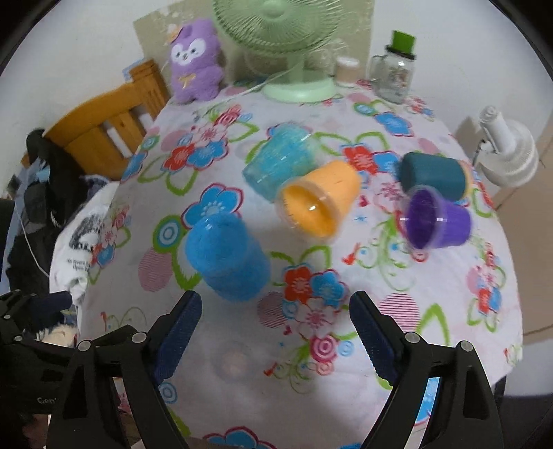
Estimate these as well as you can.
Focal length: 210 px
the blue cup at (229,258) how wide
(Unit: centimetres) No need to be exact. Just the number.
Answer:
5
